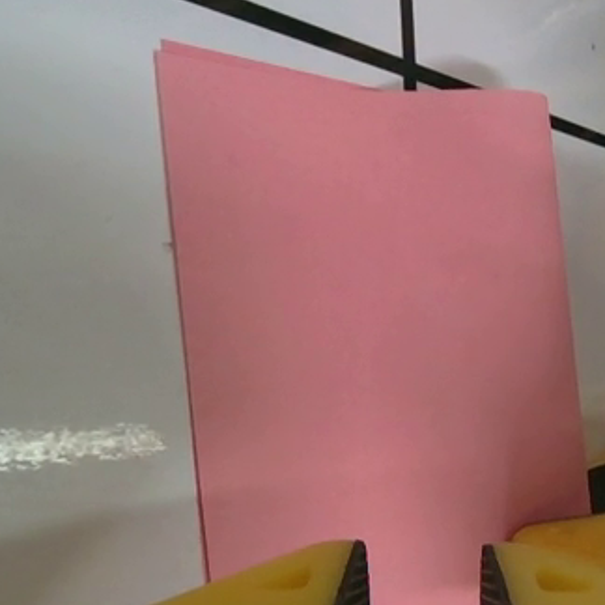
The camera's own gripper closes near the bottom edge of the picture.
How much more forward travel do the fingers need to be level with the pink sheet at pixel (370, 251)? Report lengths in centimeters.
That'd be 6.4 centimeters.

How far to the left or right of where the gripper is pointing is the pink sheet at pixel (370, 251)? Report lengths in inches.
I'd say 0.4 inches to the left.

